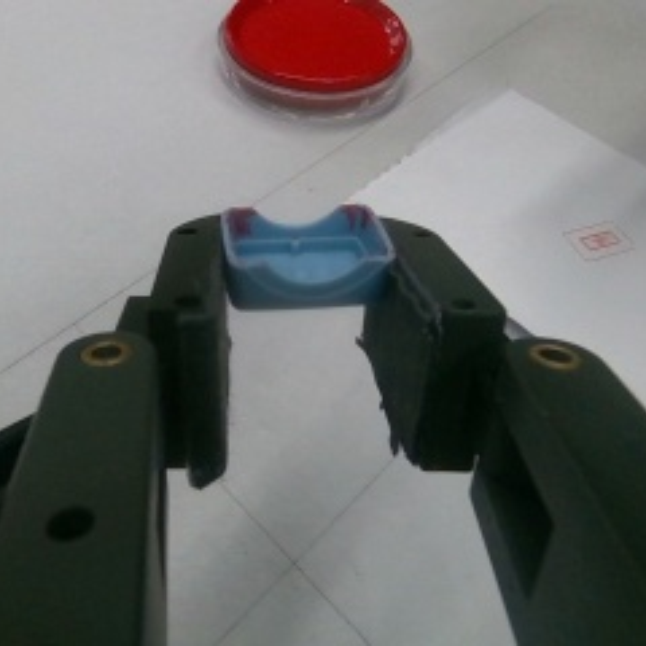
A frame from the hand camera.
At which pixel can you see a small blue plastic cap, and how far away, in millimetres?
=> (302, 257), 83 millimeters
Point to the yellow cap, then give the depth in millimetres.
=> No yellow cap in view, so I can't say.
